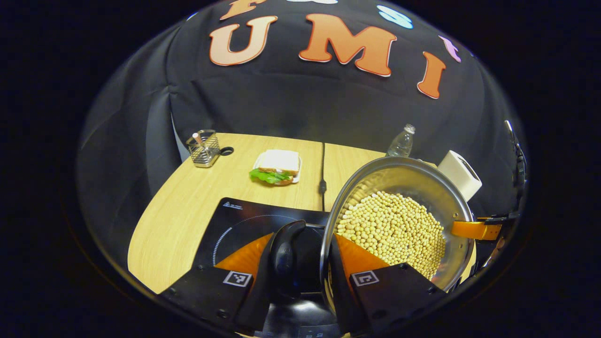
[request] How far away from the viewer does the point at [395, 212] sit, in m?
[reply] Approximately 0.194 m.
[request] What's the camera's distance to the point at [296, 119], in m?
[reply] The depth is 0.595 m.
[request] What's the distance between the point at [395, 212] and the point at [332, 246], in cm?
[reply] Estimated: 15.1 cm.
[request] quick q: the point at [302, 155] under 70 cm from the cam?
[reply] Yes.
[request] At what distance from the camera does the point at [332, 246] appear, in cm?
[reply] 10.9 cm from the camera.
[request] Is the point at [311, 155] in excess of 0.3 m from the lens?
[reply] Yes.
